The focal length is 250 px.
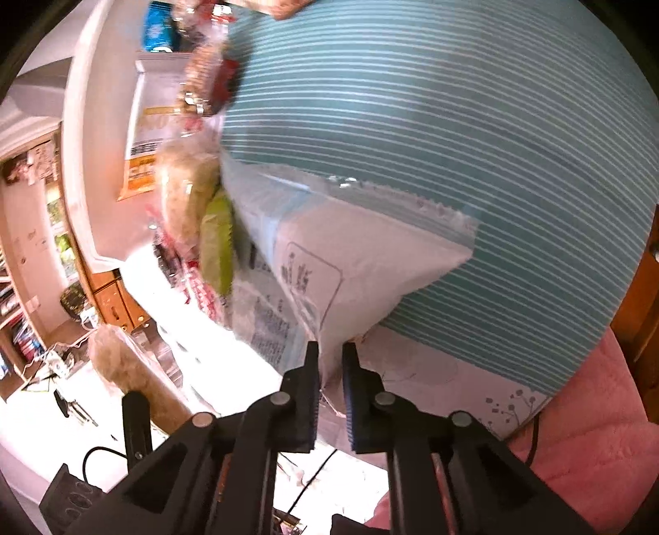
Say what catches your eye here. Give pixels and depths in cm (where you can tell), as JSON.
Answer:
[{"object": "teal striped mat", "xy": [453, 124], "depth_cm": 7.6}, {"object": "white-and-blue printed packet", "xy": [363, 255]}, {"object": "green packet", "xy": [216, 247]}]

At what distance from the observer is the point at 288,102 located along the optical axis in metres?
0.101

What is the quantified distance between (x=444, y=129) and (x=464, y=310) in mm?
81

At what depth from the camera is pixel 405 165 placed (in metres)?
0.093

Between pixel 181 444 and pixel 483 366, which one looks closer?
pixel 181 444

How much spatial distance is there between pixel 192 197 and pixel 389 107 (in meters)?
0.130

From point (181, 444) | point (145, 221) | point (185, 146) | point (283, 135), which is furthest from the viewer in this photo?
point (145, 221)

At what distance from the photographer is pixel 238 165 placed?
0.434 feet

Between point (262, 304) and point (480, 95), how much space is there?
18.0cm

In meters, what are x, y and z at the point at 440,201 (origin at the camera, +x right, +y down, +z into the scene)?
(0.045, -0.034, 0.093)

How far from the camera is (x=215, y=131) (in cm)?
13.0

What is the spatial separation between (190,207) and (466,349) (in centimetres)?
18.8

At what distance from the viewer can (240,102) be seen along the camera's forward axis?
0.113 meters

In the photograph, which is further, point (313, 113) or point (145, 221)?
point (145, 221)

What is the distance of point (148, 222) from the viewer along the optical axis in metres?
0.190

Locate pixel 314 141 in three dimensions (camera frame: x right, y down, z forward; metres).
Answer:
(-0.008, -0.067, 0.106)

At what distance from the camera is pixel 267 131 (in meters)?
0.114

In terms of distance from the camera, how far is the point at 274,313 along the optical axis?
0.575ft
